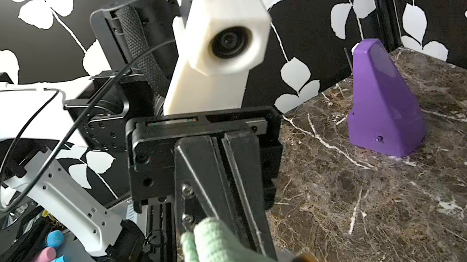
<question>Give the true size of the purple plastic wedge along its longest axis. In inches, please.</question>
<answer>6.4</answer>
<question>How much is the width of the purple plastic wedge in inches?</question>
<answer>4.2</answer>
